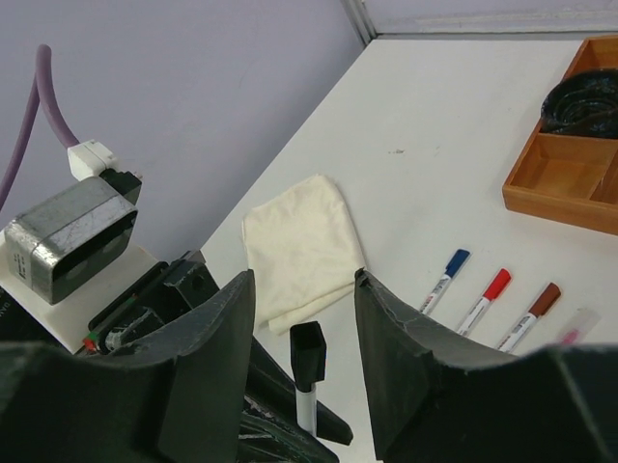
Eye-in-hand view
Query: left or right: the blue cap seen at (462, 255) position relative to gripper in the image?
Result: right
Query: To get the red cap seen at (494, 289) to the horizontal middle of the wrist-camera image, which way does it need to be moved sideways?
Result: left
